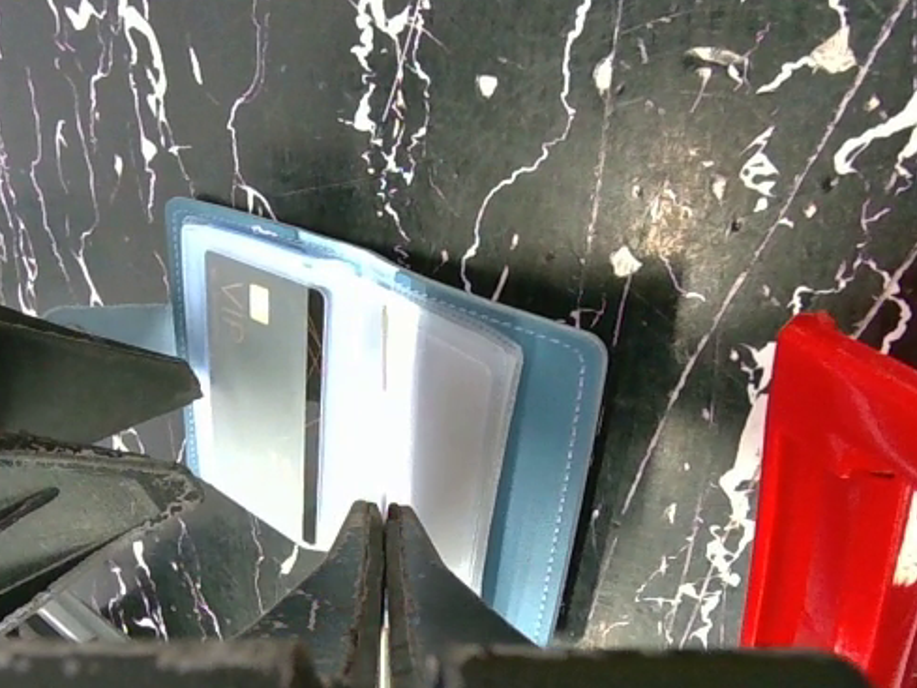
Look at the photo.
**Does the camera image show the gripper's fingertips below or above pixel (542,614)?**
In the camera image, the gripper's fingertips are above pixel (542,614).

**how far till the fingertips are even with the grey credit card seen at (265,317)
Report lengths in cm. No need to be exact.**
Roughly 8 centimetres ahead of the tips.

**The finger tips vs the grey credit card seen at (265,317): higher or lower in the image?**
In the image, the finger tips appear lower than the grey credit card seen at (265,317).

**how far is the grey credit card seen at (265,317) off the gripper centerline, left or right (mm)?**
Just about 36 millimetres to the left.

